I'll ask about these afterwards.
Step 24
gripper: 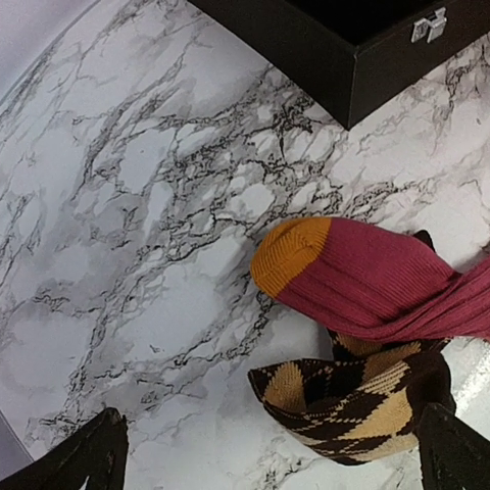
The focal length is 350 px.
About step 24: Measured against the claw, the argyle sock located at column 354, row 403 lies right.
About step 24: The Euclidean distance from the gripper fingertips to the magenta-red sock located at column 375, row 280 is 10.7 centimetres.
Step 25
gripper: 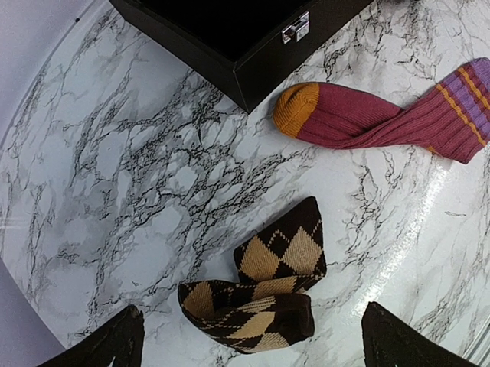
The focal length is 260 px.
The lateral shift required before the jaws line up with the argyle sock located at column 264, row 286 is 1.1 centimetres right.
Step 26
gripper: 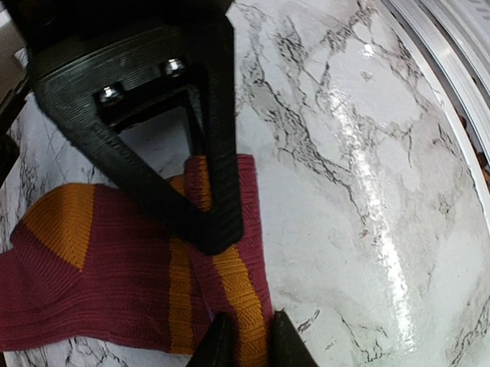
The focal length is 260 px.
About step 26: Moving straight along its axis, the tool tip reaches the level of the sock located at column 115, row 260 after 2.4 centimetres.
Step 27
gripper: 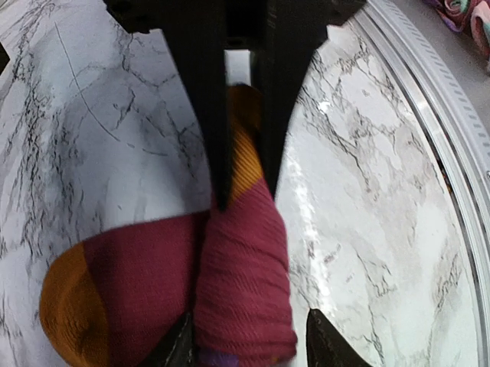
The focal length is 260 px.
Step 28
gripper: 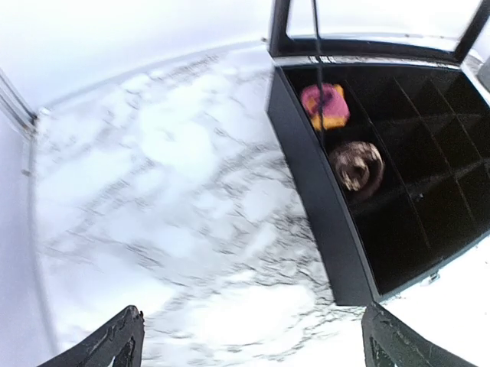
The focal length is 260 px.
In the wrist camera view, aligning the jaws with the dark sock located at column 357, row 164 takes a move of 8.5 centimetres right and 2.3 centimetres up.
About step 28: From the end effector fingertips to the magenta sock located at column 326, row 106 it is 19.8 centimetres.
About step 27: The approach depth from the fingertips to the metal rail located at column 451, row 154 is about 9.8 centimetres.
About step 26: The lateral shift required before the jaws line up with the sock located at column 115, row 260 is 6.7 centimetres left.
